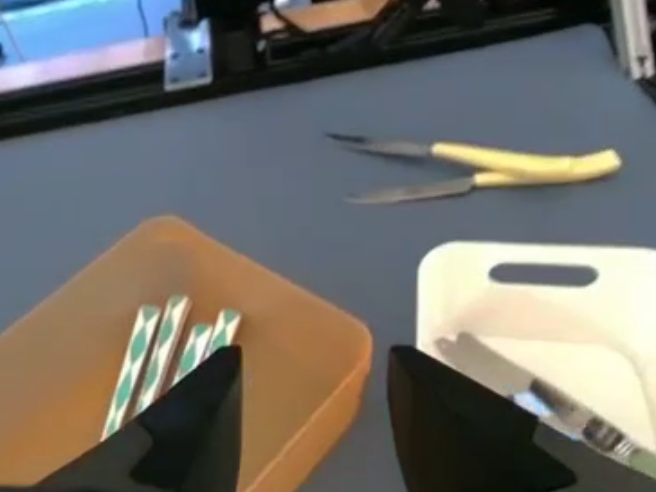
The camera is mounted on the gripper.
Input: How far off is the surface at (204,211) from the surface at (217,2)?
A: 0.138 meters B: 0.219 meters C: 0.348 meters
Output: B
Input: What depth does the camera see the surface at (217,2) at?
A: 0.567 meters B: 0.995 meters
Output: A
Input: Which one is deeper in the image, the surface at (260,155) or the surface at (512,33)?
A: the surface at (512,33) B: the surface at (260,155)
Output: A
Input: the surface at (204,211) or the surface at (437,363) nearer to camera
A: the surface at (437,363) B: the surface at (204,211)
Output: A
